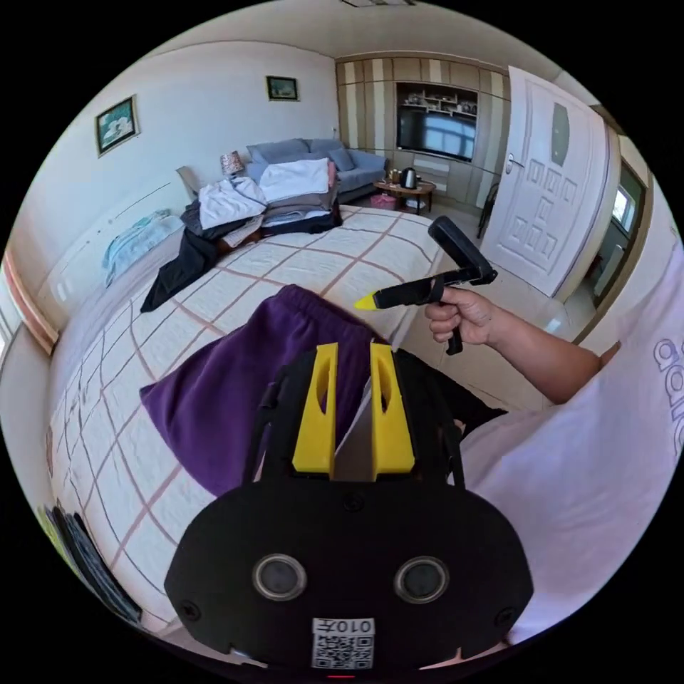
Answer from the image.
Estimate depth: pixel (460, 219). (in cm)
Depth: 242.0 centimeters.
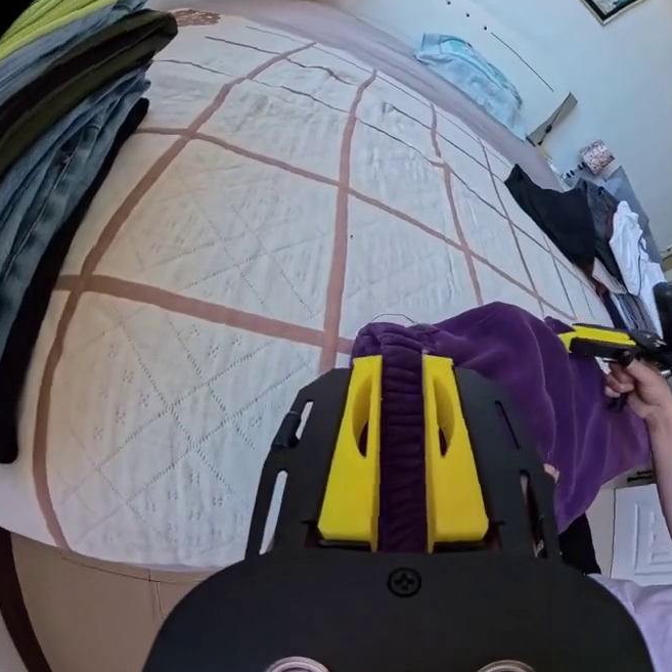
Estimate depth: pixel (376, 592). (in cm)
Depth: 4.0 centimeters.
